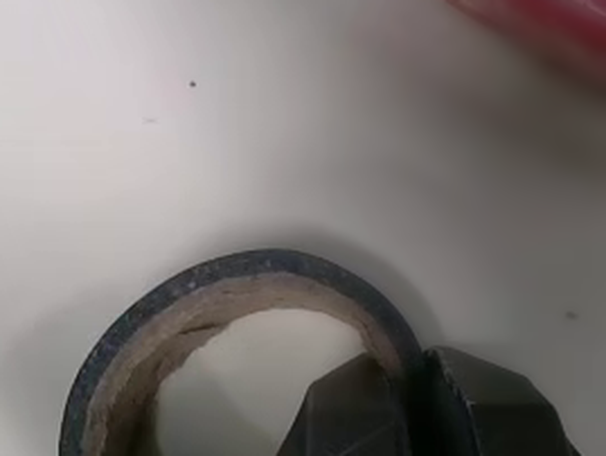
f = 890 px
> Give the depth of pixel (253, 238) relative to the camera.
~10.2 centimeters
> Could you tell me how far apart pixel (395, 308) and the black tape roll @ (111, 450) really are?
~3.5 centimeters
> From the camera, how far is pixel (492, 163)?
~10.3 centimeters
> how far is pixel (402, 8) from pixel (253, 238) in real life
~3.2 centimeters
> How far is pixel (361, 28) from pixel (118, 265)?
~3.9 centimeters
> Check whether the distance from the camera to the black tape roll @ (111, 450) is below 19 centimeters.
Yes
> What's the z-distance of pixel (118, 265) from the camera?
~10.3 centimeters
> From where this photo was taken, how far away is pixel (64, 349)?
~10.1 centimeters
